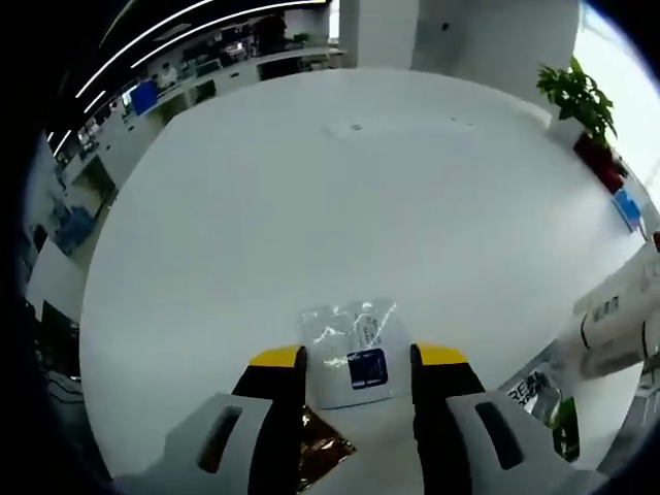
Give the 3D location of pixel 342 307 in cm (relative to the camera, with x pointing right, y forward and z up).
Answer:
(-0.5, 13.8, -3.4)

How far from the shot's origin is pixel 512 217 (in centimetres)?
18.7

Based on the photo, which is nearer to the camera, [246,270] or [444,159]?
[246,270]

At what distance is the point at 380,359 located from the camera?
12.0cm

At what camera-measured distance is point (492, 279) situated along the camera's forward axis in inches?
5.83

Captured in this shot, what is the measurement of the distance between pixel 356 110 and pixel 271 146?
164mm

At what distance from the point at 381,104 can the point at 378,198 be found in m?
0.269

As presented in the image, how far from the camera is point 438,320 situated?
0.436 ft

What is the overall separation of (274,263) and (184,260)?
3.70 inches

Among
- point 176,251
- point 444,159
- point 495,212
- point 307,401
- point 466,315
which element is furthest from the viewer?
point 444,159

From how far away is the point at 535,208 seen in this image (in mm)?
199

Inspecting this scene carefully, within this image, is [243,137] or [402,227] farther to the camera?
[243,137]

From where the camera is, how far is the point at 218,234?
16.9cm

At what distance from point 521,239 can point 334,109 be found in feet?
1.100

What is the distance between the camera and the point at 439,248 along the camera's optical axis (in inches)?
6.44

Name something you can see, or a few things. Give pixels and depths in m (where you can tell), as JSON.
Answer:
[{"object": "white tube", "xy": [620, 324]}, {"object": "clear sachet", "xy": [350, 350]}, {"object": "gold foil packet", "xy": [324, 455]}, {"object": "dark pouch", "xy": [540, 403]}, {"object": "table", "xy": [309, 206], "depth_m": 0.185}]

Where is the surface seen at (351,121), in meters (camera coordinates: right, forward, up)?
(0.000, 0.284, 0.199)

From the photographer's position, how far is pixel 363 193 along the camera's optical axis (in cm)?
19.4
